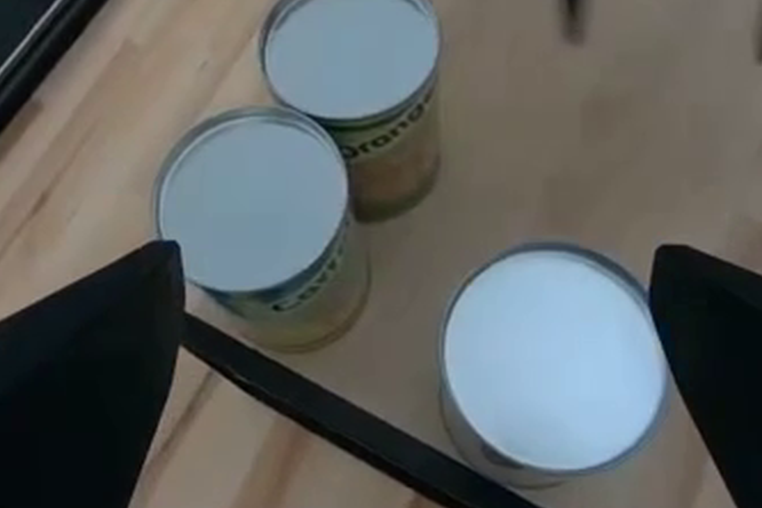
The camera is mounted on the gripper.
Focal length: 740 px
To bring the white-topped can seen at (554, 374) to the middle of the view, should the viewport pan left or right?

right

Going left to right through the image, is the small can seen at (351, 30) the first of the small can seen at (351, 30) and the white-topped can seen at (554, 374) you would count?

yes

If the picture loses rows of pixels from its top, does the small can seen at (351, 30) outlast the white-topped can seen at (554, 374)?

no

